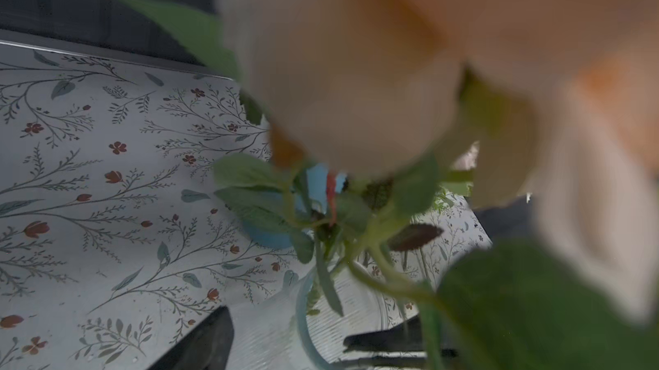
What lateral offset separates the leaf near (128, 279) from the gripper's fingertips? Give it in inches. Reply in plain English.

9.4 inches left, approximately.

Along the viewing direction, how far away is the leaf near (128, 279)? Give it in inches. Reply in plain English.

Close to 10.9 inches.

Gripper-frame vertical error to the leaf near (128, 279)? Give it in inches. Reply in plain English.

Shift 5.3 inches down.

